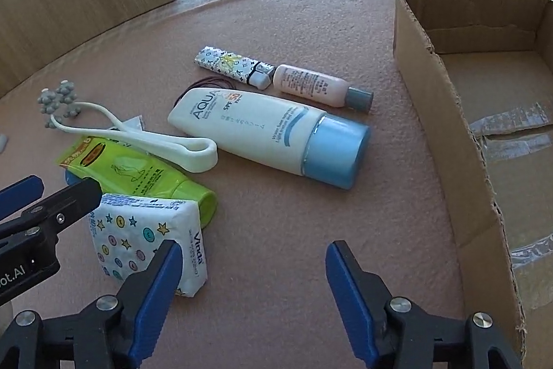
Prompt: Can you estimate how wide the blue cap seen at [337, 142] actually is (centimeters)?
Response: 3.1

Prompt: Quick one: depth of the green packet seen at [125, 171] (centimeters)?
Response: 20.6

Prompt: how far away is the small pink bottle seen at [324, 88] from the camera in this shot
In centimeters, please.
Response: 19.1

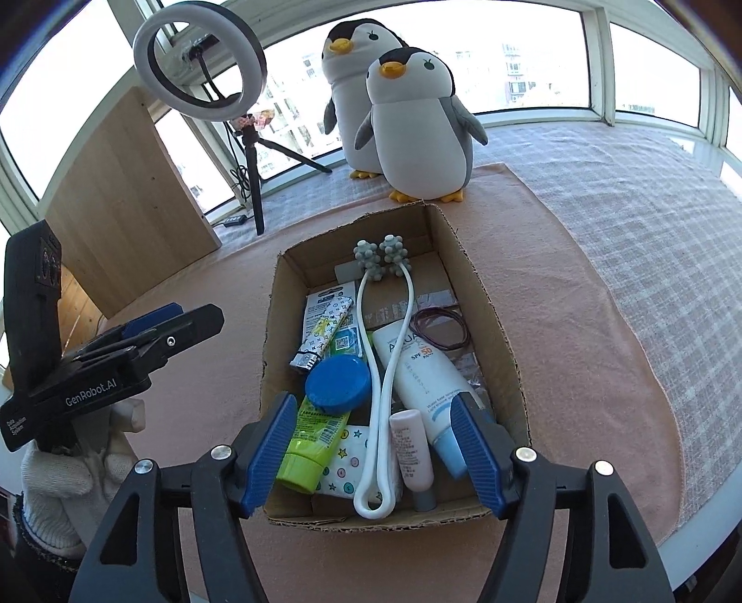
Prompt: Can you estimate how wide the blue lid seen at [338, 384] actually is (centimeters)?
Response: 4.9

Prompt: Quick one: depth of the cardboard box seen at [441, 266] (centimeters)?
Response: 28.6

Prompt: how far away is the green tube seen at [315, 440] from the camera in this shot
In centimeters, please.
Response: 17.7

